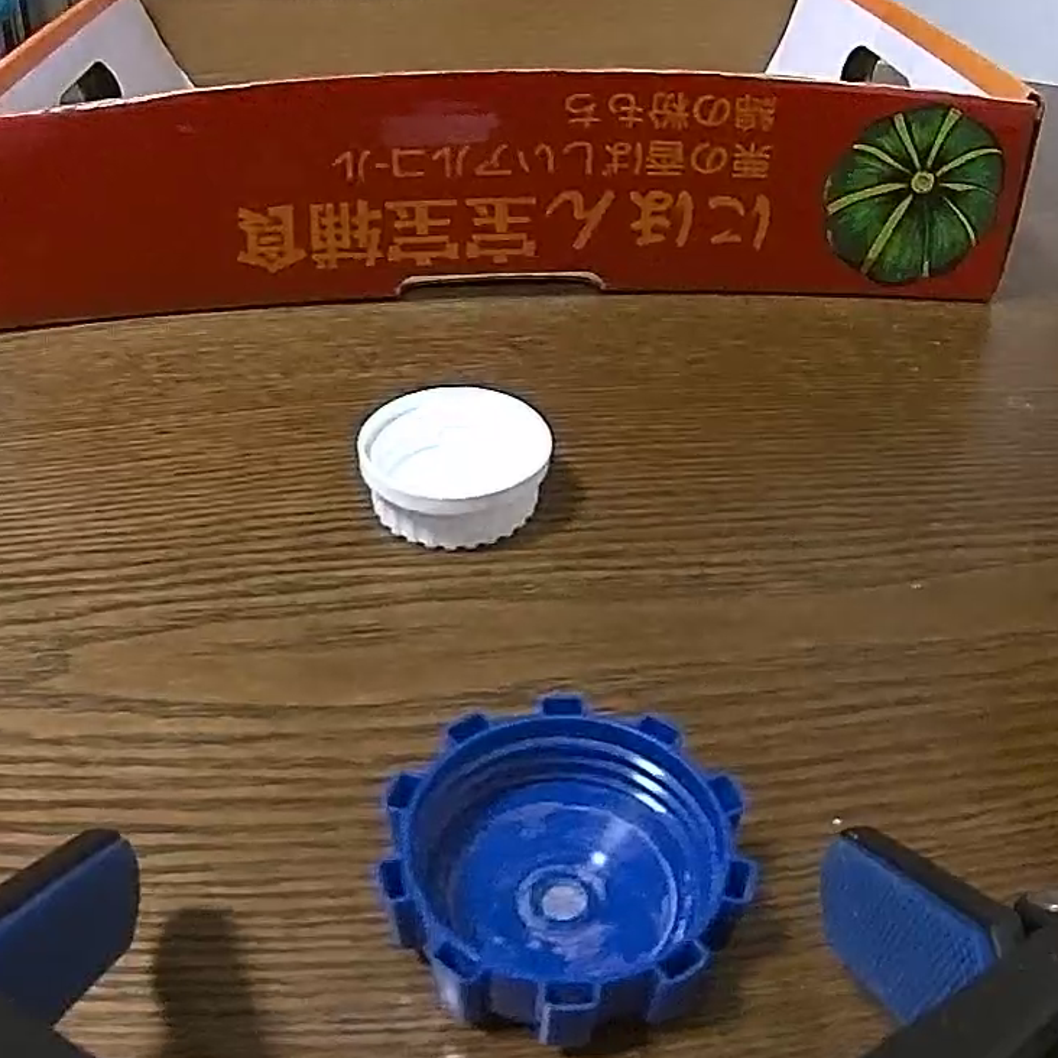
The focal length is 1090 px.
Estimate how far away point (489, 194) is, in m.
0.287
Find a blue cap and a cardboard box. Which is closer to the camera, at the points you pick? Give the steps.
Blue cap: at (564, 870), depth ≈ 16.4 cm
Cardboard box: at (620, 120), depth ≈ 27.2 cm
Compare the depths: 16.4 < 27.2
Closer to the camera: blue cap
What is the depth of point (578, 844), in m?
0.167
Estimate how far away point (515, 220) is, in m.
0.293
